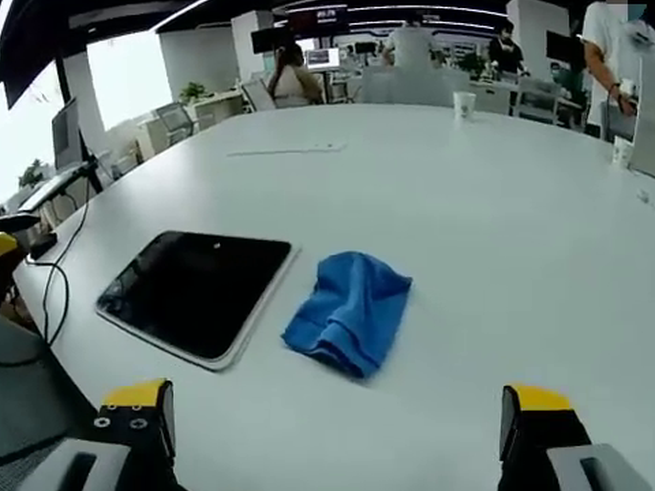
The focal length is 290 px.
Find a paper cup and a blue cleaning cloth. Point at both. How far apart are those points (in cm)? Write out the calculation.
Paper cup: pixel (463, 98), depth ≈ 69.9 cm
Blue cleaning cloth: pixel (344, 326), depth ≈ 19.2 cm
Difference in the image plane ≈ 67.2 cm
Depth difference = 69.9 - 19.2 = 50.7 cm
Distance = √(difference in the image plane² + depth difference²) = √(67.2² + 50.7²) = 84.2 cm
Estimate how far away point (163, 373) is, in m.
0.201
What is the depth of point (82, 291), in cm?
30.2
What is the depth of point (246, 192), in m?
0.455
